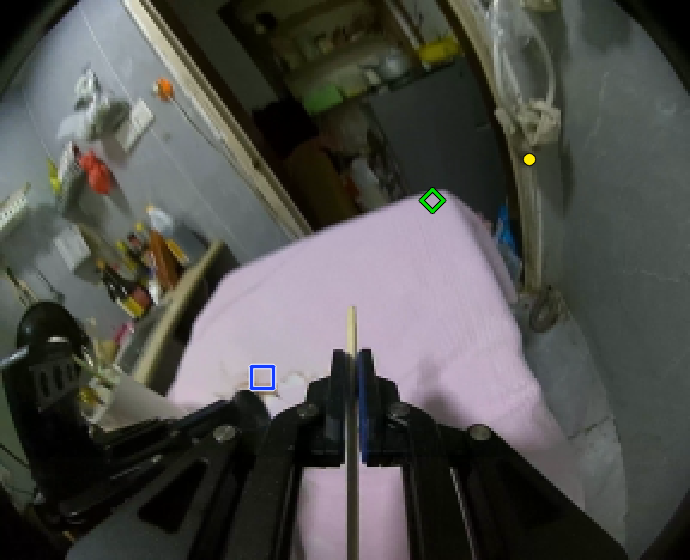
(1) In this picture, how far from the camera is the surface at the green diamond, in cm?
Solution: That's 34.8 centimetres.
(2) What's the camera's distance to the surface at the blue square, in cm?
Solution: Somewhere near 26.4 centimetres.
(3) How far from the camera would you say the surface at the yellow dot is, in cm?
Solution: 52.9 centimetres, roughly.
